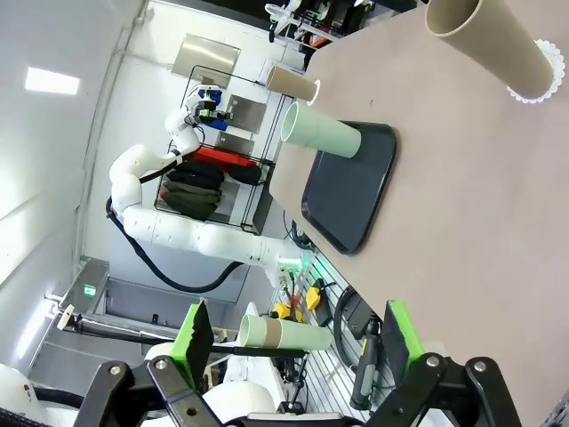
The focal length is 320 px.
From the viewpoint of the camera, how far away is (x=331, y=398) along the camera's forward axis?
2.586ft

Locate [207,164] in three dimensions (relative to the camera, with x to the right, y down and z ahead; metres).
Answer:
(-1.022, -0.760, 4.101)

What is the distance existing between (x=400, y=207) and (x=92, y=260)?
5187 millimetres

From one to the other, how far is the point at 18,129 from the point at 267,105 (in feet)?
10.440

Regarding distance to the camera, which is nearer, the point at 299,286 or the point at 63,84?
the point at 299,286

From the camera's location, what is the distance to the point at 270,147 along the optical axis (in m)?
4.478

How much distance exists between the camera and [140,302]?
468.2 centimetres

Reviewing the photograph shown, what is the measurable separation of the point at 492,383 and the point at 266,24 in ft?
15.941

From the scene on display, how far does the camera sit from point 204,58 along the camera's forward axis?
3.954 metres

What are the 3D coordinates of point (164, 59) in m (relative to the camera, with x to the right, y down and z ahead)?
(-1.670, -2.255, 3.856)

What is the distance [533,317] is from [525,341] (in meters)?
0.026

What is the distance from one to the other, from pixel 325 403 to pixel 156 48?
15.034 ft

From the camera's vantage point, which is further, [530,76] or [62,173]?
[62,173]

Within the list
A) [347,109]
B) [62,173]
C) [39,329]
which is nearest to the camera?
[347,109]

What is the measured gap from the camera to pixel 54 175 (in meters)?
2.902

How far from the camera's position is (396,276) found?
478 mm

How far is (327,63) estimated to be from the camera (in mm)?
961

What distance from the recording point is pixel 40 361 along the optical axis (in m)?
2.384

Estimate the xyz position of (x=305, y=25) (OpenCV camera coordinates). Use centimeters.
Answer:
(19.7, -195.4, 278.9)

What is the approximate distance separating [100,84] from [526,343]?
460.9cm

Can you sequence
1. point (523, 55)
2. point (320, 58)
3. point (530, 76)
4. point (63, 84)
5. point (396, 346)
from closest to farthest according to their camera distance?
point (396, 346) < point (523, 55) < point (530, 76) < point (320, 58) < point (63, 84)

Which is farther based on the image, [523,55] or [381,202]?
[381,202]

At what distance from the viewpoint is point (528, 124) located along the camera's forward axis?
295 millimetres
